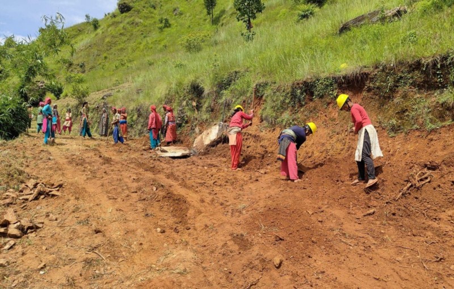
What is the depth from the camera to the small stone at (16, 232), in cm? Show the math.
Opposite edges: (7, 232), (22, 234)
Real size across the line of sight ≈ 21.4 cm
Apparent size = √((22 − 7)² + (234 − 232)²) = 15 px
Focal length ≈ 290 px
Distance from the camera = focal length × real size / apparent size = 290 × 21.4 / 15 = 413.7 cm
